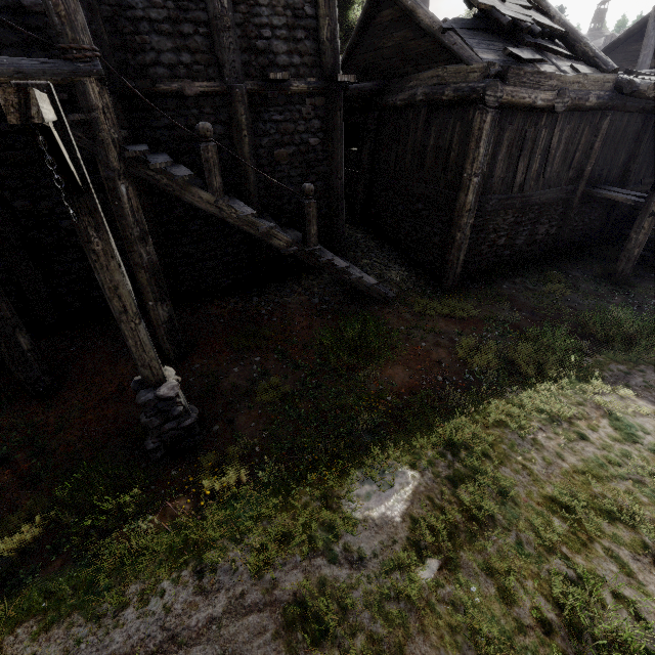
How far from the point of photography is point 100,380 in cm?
662

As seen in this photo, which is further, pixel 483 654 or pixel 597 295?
pixel 597 295

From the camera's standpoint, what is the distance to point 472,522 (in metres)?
4.30

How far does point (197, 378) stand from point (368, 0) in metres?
12.5

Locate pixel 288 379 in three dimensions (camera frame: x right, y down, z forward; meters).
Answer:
(-0.82, 1.08, 6.82)

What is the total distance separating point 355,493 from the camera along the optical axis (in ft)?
15.2

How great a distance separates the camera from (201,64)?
269 inches

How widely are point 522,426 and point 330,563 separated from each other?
391 cm

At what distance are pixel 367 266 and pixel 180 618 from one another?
30.6 feet

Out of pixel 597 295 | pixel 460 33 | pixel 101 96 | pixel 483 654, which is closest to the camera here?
pixel 483 654

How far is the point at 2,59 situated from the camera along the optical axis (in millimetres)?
4234

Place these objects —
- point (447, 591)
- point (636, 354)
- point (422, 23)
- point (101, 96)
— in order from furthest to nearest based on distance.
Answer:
point (422, 23)
point (636, 354)
point (101, 96)
point (447, 591)

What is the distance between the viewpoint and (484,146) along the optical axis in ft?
26.6

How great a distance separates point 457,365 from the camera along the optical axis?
6930 millimetres

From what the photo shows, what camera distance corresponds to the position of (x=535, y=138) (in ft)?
29.6

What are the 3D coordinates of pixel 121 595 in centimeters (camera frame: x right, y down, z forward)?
(-227, 295, 361)

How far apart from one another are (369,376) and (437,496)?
9.06 feet

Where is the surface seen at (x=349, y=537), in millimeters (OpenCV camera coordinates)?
(276, 2636, 4105)

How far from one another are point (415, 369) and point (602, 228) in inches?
436

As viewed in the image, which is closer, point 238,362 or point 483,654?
point 483,654

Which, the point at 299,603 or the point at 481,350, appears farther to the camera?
the point at 481,350

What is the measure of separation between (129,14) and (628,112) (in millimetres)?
13637

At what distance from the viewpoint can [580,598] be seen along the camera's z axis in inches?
143
